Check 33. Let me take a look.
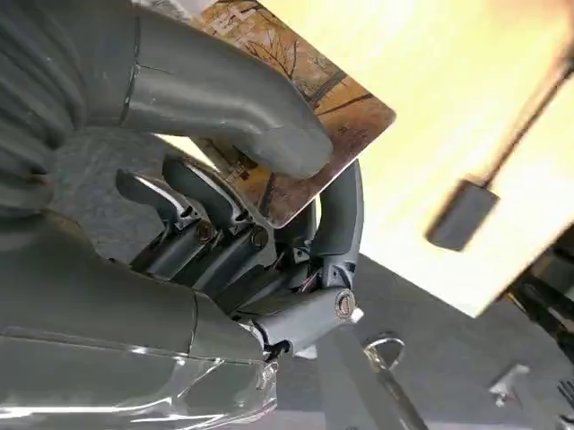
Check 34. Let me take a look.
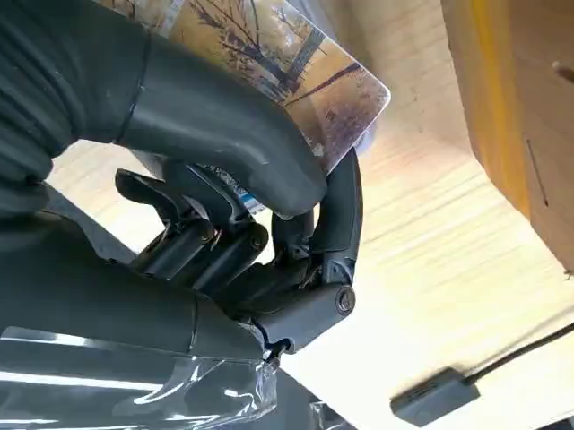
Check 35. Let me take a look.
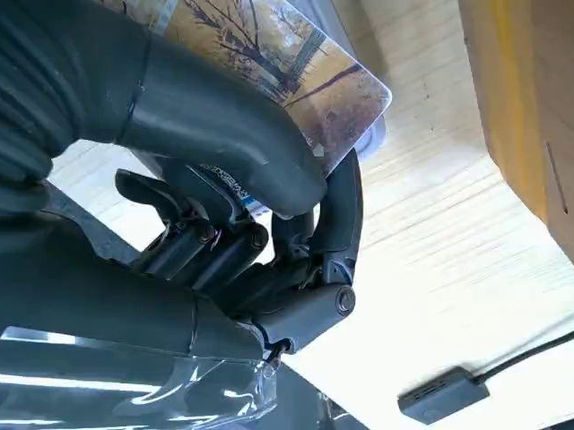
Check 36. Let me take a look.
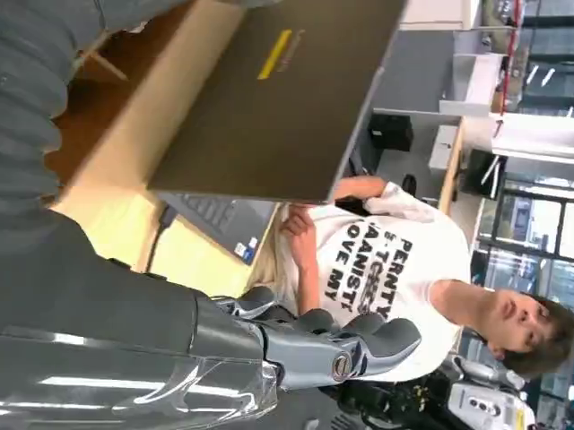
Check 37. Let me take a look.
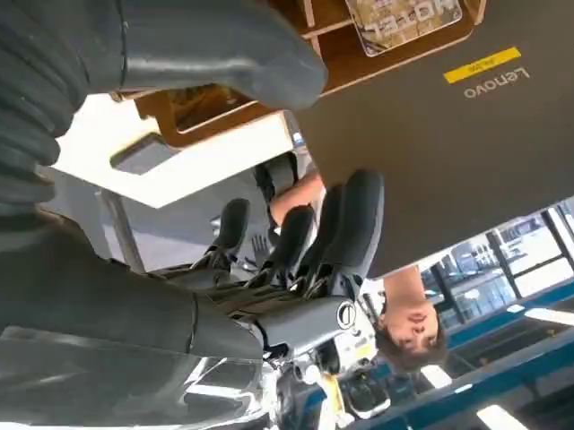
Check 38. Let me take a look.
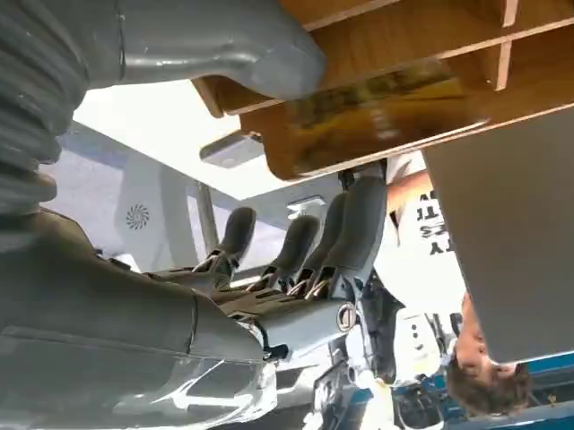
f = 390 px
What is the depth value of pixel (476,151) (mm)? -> 265 mm
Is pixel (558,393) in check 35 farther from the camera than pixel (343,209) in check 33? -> Yep
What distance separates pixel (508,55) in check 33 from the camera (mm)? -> 290 mm
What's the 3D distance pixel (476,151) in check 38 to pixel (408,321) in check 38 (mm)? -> 1790 mm
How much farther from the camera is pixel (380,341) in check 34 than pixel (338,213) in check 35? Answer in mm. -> 166 mm
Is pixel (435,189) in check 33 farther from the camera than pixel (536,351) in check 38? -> Yep
